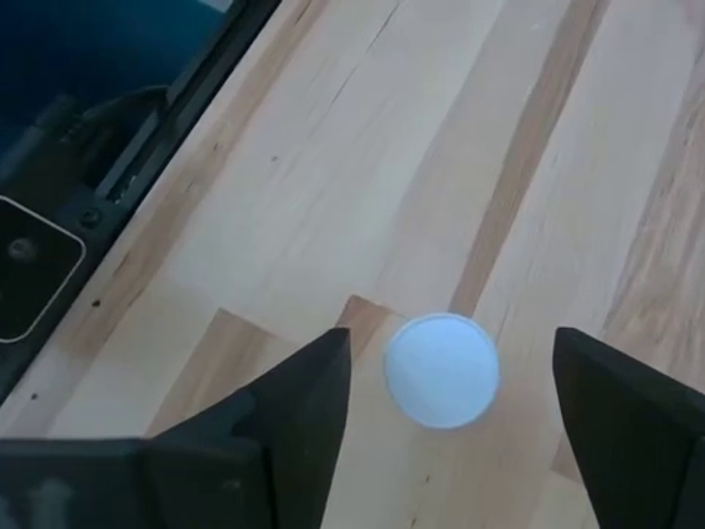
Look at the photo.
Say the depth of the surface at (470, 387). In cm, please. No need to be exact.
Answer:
The camera is 10 cm from the surface at (470, 387).
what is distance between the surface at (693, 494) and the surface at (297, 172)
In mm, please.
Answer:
That's roughly 173 mm.
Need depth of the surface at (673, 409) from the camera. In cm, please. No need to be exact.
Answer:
Somewhere near 6 cm.
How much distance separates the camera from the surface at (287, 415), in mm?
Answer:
It's roughly 70 mm from the lens.
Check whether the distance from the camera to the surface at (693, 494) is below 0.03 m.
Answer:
Nope.
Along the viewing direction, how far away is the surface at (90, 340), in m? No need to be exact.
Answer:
The depth is 0.19 m.
